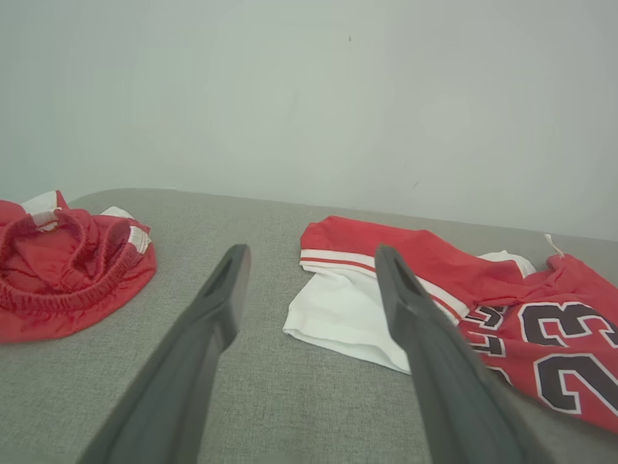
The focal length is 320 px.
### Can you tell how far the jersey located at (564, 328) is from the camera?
23.4 cm

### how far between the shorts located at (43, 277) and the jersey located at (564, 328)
40.7 cm

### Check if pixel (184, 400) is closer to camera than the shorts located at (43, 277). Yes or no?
yes

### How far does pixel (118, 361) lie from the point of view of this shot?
21.4 cm

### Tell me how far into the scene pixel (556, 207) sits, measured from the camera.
69.4 cm

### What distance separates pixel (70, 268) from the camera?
23.3 cm

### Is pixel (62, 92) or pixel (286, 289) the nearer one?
pixel (286, 289)

